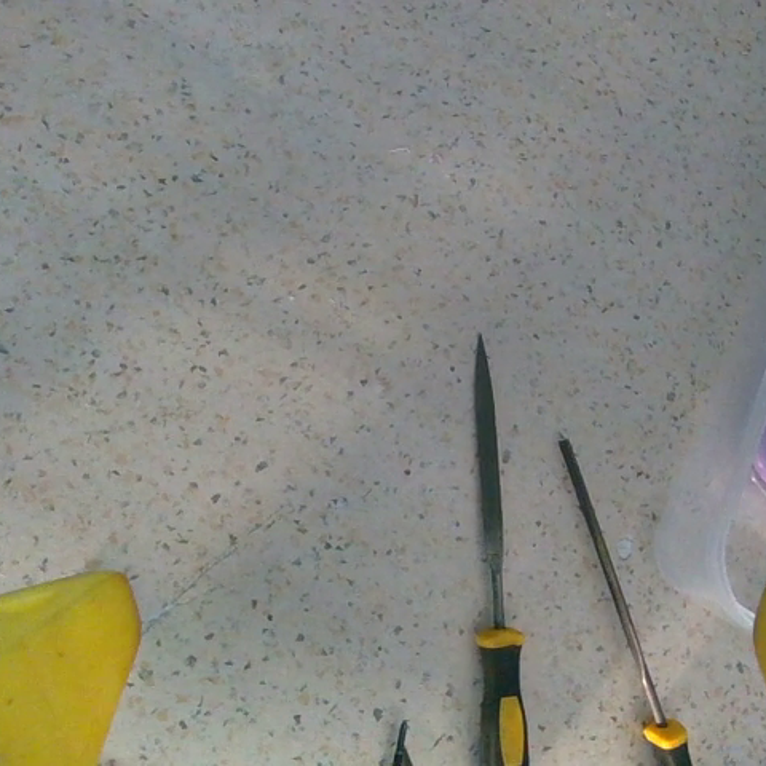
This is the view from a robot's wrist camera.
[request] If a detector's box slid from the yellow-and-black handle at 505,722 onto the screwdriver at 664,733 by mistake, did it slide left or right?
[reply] Right
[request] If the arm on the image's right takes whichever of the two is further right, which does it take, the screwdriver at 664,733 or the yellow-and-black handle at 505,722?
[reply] The screwdriver
